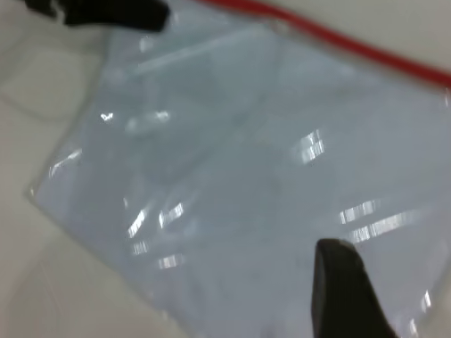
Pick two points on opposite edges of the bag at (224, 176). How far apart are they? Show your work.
Actual span ≈ 28.2 cm
Opposite edges: (77, 119), (450, 265)
Span in pixels = √((450 - 77)² + (265 - 119)²) = 401 px
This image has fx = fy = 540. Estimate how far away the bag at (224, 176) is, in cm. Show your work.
Depth = focal length × actual span / span in pixels = 540 × 28.2 / 401 = 38.0 cm
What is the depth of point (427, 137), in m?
0.320
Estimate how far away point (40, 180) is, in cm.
42.9
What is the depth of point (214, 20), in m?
0.411
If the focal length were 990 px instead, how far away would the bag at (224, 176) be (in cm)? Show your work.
Depth = focal length × actual span / span in pixels = 990 × 28.2 / 401 = 69.6 cm
